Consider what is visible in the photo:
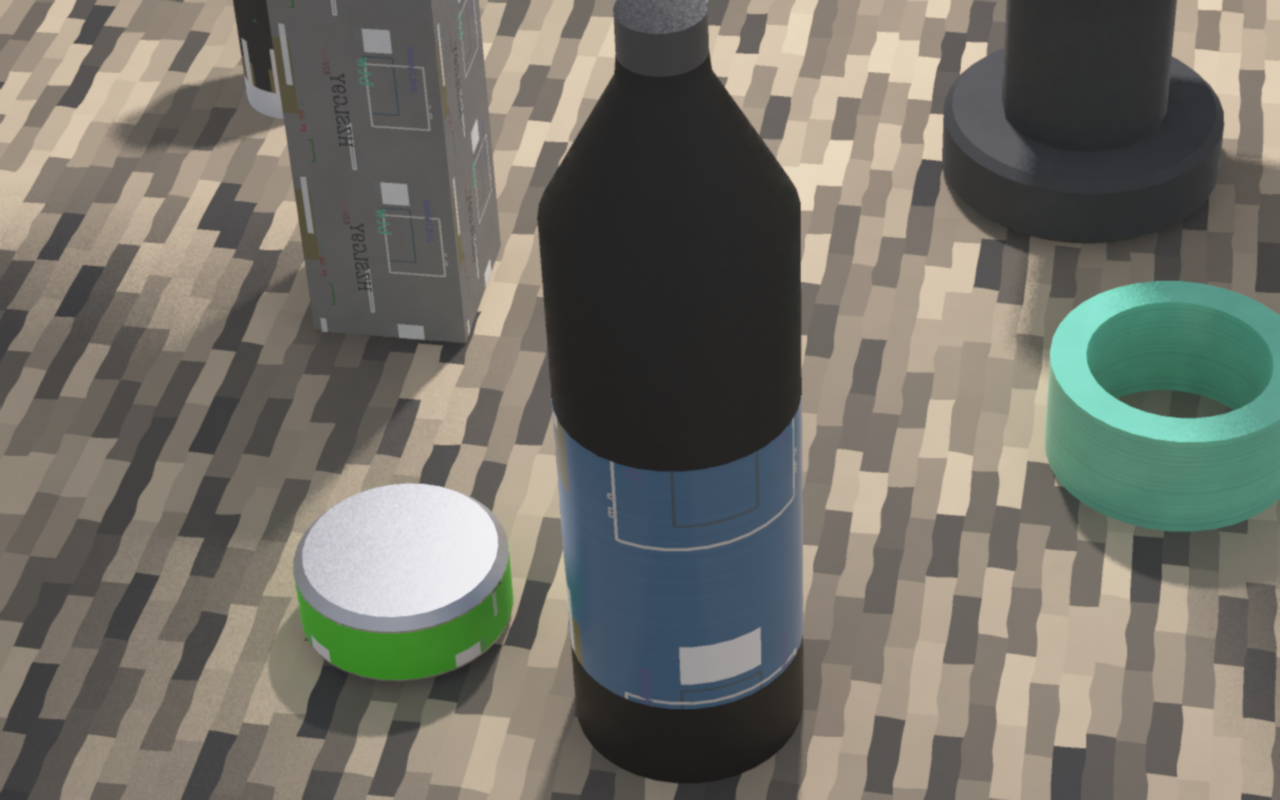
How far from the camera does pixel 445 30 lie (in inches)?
46.53

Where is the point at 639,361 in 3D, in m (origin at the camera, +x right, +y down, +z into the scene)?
(0.000, -0.013, 0.931)

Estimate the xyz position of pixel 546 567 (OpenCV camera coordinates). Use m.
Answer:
(-0.038, 0.068, 1.153)

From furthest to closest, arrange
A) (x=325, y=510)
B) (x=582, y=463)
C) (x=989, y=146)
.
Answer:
(x=989, y=146) > (x=325, y=510) > (x=582, y=463)

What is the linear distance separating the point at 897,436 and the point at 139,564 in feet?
1.06

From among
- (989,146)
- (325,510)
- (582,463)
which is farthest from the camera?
(989,146)

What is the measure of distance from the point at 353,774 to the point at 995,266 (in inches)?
16.00

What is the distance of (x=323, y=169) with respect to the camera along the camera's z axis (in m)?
1.22

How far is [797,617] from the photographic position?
104.4 cm

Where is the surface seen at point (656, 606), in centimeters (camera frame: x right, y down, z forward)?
(0.6, 7.3, 100.2)

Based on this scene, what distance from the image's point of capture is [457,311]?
4.122ft

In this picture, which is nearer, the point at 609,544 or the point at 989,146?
the point at 609,544

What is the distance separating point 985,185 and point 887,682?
304 millimetres

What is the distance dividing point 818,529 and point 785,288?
24.5 cm

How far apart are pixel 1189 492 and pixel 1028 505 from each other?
2.67 inches

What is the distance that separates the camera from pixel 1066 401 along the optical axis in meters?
1.15

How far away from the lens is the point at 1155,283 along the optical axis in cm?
120.3

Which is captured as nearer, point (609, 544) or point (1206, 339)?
point (609, 544)

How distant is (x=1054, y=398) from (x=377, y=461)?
0.941 feet

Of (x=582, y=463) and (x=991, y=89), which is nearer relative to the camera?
(x=582, y=463)

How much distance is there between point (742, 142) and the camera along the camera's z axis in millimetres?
916

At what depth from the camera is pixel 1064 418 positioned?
3.800ft

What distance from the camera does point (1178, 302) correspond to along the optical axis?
1193 mm
